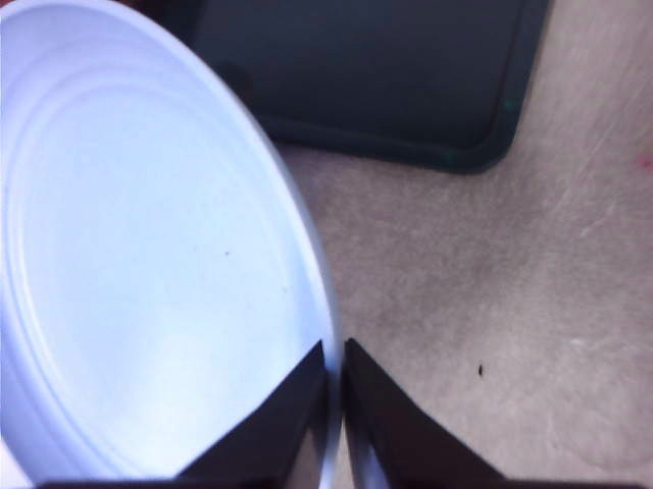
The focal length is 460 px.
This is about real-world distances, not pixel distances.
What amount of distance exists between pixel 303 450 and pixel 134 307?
0.368 feet

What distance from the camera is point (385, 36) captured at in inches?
10.69

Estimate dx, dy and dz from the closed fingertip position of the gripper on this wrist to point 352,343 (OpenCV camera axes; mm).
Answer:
(4, -4, -6)

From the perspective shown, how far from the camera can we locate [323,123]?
27.6 cm

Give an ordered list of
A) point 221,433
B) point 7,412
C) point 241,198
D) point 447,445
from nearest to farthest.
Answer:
point 447,445 → point 241,198 → point 221,433 → point 7,412

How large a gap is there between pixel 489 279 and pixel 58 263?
19.9 centimetres

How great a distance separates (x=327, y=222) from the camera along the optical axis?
0.27 metres

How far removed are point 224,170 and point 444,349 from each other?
0.17 meters

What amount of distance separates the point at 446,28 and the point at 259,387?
222mm

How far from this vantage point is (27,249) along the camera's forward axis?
0.18 meters

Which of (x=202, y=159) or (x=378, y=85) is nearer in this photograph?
(x=202, y=159)

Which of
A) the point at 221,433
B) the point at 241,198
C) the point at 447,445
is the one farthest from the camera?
the point at 221,433

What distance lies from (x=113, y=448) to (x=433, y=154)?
8.11 inches

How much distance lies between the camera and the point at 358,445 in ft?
0.30

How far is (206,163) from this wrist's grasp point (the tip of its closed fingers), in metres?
0.07

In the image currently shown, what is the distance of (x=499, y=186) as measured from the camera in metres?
0.25

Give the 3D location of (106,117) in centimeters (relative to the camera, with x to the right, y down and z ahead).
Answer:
(-7.2, -4.0, 14.5)

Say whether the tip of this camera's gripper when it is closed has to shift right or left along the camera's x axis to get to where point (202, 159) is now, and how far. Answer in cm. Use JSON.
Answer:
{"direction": "left", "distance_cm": 3.9}

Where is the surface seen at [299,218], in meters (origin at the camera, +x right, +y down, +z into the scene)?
(-0.008, -0.005, 0.099)

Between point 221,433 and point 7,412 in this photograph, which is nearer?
point 221,433

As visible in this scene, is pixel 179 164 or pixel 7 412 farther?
pixel 7 412

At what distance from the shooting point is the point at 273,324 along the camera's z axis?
0.14 metres

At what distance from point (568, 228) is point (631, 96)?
7.4 centimetres

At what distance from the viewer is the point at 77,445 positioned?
0.19 m

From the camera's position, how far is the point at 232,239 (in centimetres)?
13.6

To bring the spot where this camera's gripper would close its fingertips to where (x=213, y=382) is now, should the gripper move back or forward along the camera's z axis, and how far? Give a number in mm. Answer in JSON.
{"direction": "forward", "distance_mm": 33}

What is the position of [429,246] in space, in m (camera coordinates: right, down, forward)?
(0.052, 0.002, 0.254)
